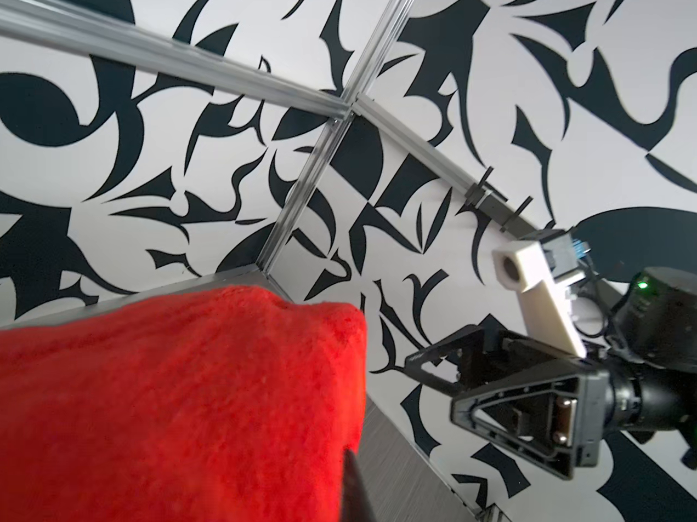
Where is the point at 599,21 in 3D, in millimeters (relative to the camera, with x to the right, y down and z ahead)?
(379, -344, 599)

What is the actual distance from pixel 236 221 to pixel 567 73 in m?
0.648

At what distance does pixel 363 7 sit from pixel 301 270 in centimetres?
53.7

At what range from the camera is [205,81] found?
1.560ft

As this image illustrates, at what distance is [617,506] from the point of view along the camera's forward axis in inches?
27.06

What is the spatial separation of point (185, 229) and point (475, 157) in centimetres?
56.2

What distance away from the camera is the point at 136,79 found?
0.447 meters

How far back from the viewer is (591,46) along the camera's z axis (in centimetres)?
60.8

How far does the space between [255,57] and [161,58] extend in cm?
17.2

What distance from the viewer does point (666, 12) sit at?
1.851 ft

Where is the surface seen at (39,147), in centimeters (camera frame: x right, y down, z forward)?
(-37.3, -12.8, 41.1)

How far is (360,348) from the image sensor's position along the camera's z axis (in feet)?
0.382

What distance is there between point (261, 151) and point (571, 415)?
2.056 ft

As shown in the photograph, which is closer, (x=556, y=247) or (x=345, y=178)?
(x=556, y=247)

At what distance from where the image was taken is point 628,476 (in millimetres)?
673

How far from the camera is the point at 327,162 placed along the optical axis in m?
0.849

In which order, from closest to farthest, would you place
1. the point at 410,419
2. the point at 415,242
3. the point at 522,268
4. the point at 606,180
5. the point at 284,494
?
the point at 284,494
the point at 522,268
the point at 606,180
the point at 415,242
the point at 410,419

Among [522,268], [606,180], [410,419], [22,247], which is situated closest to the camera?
[522,268]

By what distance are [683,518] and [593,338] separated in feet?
1.900

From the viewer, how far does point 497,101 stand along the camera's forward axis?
678 millimetres

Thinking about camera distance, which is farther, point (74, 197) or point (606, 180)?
point (606, 180)

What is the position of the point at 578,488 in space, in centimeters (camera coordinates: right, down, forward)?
(41.8, 39.3, 71.3)

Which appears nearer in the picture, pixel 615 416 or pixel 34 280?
pixel 615 416
